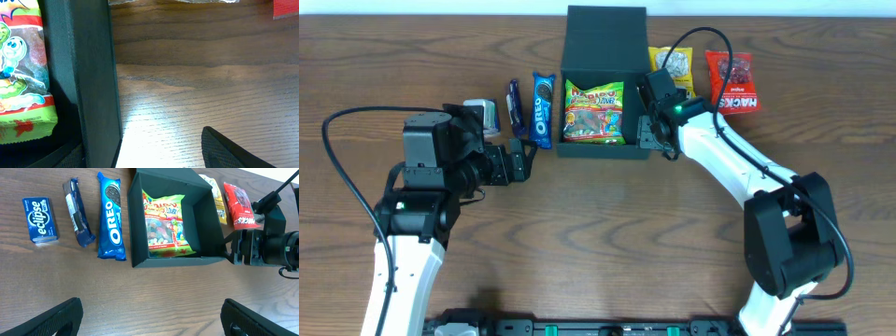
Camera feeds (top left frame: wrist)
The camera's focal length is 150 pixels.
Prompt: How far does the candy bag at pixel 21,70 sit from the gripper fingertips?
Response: 0.116 m

